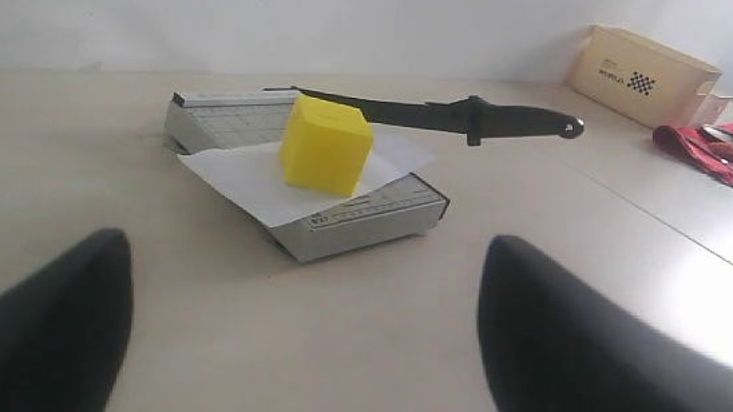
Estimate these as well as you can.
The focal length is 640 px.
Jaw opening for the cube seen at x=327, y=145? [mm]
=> 75 mm
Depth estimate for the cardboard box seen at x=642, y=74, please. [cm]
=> 136.0 cm
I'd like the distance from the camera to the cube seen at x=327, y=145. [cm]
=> 53.2 cm
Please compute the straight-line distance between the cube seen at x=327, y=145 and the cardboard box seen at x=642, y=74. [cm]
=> 107.9 cm
